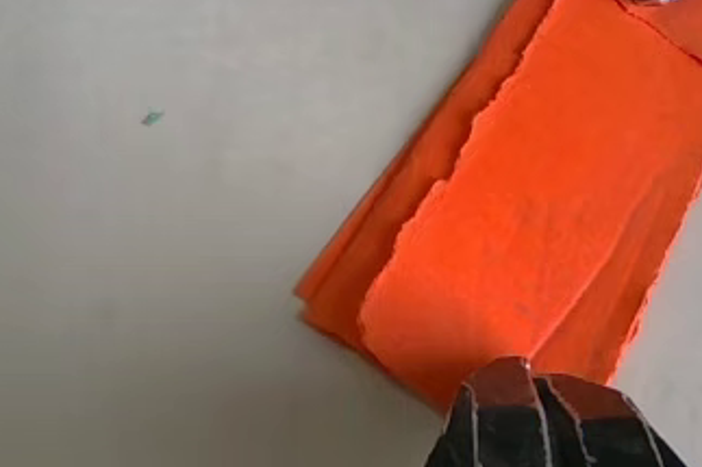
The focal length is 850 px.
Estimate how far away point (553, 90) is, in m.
0.130
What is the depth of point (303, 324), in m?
0.106
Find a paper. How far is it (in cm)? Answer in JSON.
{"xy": [544, 200], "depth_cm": 12.3}
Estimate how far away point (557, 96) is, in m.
0.130
